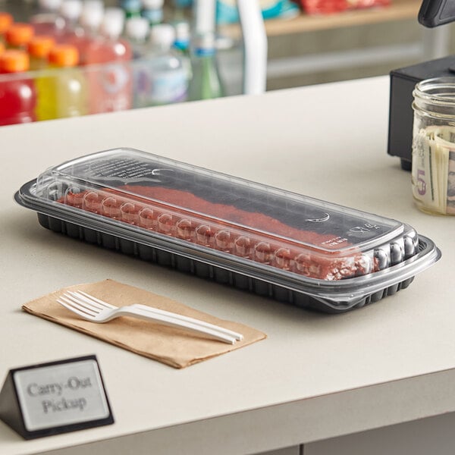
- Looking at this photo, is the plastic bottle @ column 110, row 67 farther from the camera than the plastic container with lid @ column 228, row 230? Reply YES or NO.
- YES.
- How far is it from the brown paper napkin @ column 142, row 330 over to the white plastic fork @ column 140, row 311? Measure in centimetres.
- 1.6 centimetres.
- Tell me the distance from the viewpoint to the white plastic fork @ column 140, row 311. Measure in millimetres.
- 1209 millimetres.
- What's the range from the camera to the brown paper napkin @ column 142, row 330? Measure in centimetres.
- 121.0 centimetres.
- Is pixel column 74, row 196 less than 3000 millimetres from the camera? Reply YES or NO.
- YES.
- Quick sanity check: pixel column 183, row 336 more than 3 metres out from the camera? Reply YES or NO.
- NO.
